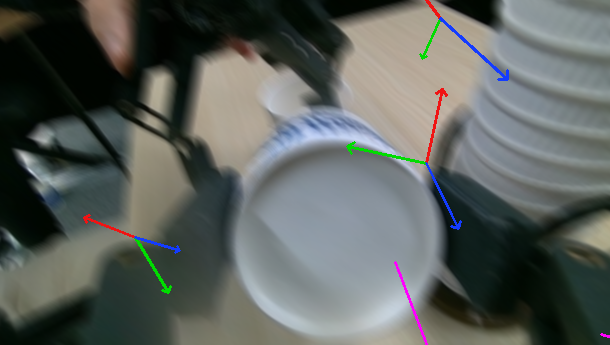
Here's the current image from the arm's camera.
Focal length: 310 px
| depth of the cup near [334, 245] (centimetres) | 8 |
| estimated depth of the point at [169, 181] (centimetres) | 35 |
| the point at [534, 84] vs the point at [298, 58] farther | point at [298, 58] |
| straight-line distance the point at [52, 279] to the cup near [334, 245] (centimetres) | 42 |
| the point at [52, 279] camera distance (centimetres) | 35 |
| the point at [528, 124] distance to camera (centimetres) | 13 |
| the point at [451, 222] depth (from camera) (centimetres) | 9 |
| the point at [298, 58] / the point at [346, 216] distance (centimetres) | 12 |
